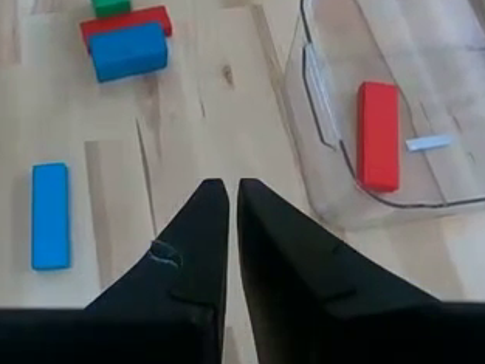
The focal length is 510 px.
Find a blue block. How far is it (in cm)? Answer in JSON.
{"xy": [48, 202], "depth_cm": 36.2}
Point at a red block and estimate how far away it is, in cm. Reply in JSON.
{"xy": [378, 146], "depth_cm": 39.4}
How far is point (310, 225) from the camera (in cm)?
8.2
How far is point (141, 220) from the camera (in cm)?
37.6
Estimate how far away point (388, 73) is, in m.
0.44
